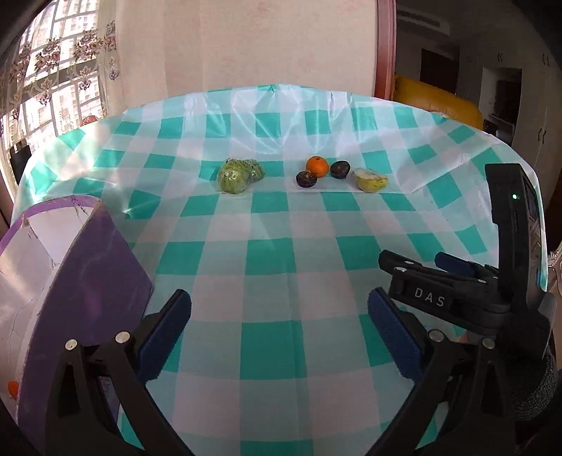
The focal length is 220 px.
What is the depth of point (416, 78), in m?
2.77
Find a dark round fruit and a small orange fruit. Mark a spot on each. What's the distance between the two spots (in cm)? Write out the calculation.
Dark round fruit: pixel (307, 179), depth ≈ 36.3 cm
Small orange fruit: pixel (317, 165), depth ≈ 38.5 cm
Difference across the image ≈ 4.0 cm
Depth difference = 38.5 − 36.3 = 2.2 cm
Total distance = √(difference across the image² + depth difference²) = √(4.0² + 2.2²) = 4.6 cm
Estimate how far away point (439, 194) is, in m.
0.32
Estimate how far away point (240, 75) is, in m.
0.76
